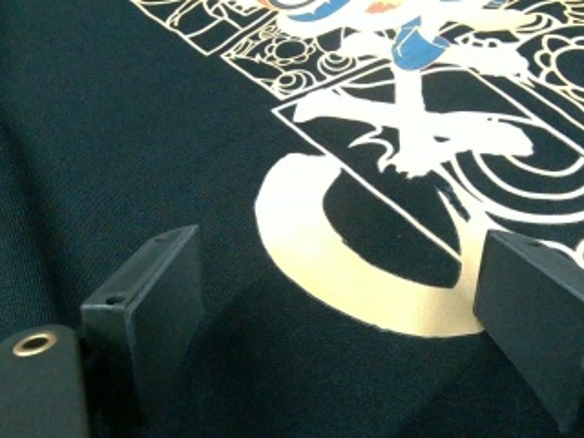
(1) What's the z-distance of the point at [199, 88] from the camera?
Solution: 16.1 cm.
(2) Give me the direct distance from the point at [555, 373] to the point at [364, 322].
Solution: 4.5 cm.
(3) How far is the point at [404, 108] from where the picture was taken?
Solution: 14.1 cm.
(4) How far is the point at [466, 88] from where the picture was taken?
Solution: 14.1 cm.
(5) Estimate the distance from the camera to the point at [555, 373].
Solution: 6.6 cm.
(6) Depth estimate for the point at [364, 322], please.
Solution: 10.3 cm.
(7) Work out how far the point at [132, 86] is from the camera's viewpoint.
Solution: 16.8 cm.
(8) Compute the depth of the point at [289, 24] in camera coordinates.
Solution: 17.6 cm.
